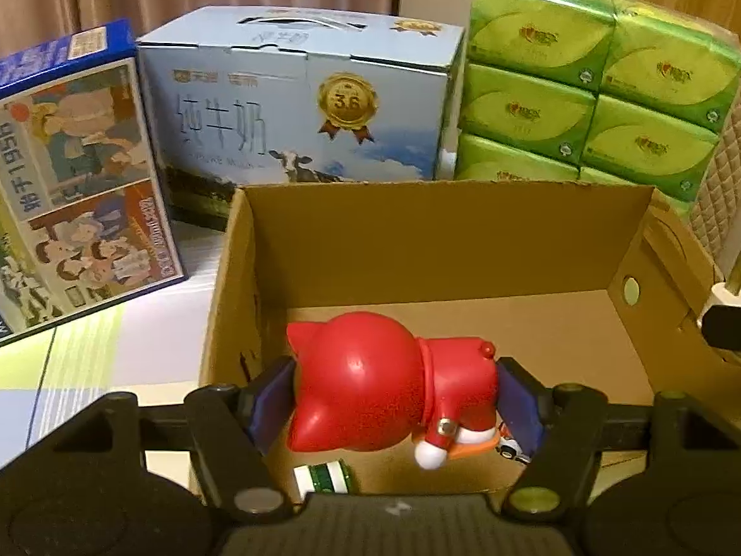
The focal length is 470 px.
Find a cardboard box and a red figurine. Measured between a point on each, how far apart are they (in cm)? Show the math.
Cardboard box: at (35, 219), depth ≈ 27.8 cm
Red figurine: at (369, 381), depth ≈ 12.4 cm
Difference across the image ≈ 27.2 cm
Depth difference = 27.8 - 12.4 = 15.4 cm
Total distance = sqrt(difference across the image^2 + depth difference^2) = sqrt(27.2^2 + 15.4^2) = 31.3 cm
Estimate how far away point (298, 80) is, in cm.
32.6
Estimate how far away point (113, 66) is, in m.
0.252
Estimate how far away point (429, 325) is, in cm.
39.1
